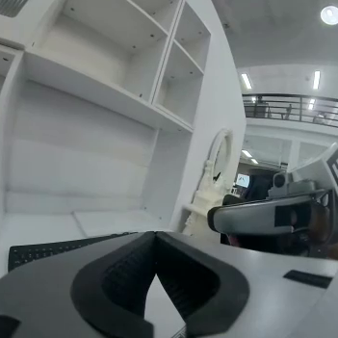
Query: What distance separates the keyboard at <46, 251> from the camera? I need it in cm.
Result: ~27.9 cm
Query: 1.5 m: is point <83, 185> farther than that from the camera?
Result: No
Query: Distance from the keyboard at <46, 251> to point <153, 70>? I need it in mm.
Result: ~669 mm
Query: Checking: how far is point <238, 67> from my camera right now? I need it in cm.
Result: ~337.1 cm
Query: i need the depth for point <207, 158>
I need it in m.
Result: ~1.351 m
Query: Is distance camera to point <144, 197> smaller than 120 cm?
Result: Yes
